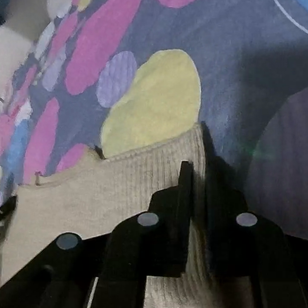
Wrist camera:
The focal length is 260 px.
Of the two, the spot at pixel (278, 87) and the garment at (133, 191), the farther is the garment at (133, 191).
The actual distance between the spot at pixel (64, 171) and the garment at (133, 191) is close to 113 mm.
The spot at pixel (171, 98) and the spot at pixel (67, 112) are 167 mm apart.
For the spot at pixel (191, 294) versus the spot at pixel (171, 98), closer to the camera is the spot at pixel (191, 294).
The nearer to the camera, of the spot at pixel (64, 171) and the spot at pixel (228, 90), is the spot at pixel (228, 90).
